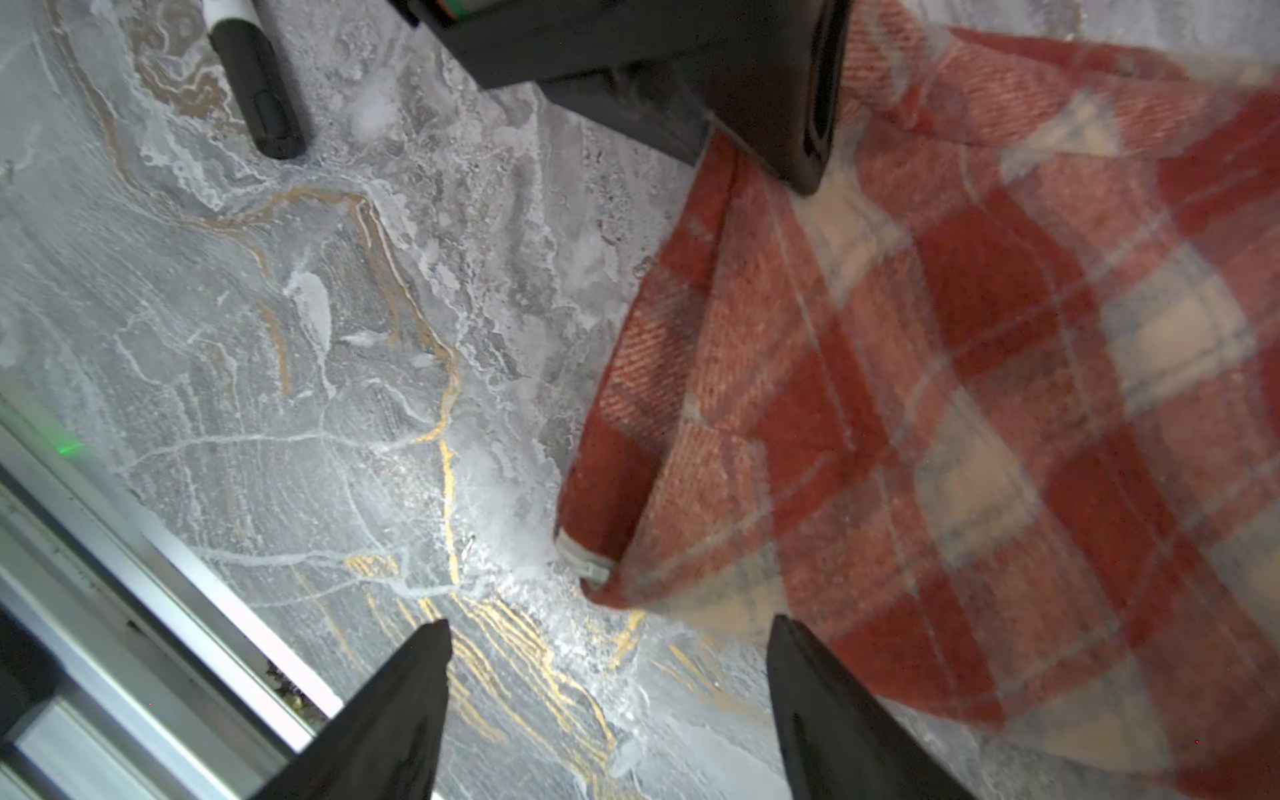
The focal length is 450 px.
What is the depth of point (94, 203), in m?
0.15
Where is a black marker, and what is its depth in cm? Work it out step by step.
Pixel: (257, 90)
Endpoints: (230, 86), (278, 66)
Size in pixels = √((278 − 230)² + (86 − 66)²) = 52 px
Physical size ≈ 1.6 cm
Distance = focal length × physical size ÷ size in pixels = 450 × 1.6 ÷ 52 = 13.8 cm
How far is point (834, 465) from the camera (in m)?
0.14
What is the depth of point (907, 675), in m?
0.14
